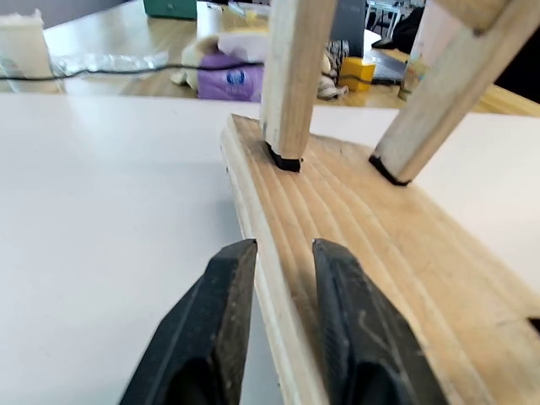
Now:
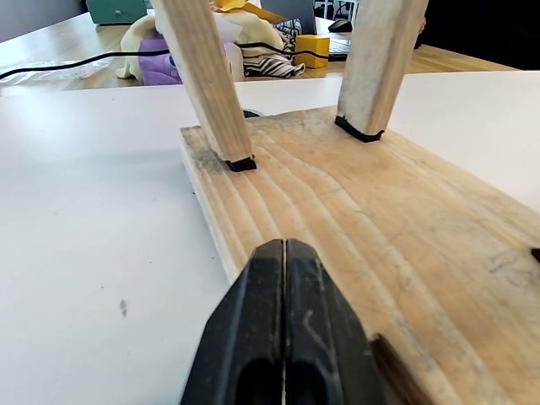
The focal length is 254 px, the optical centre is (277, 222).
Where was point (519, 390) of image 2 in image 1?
out of view
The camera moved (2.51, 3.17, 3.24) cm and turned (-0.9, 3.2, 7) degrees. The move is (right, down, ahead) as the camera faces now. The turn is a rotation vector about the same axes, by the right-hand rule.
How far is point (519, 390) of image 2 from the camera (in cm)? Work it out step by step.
Match in image 1: out of view, so can't triangulate
Estimated depth ~ 7.1 cm
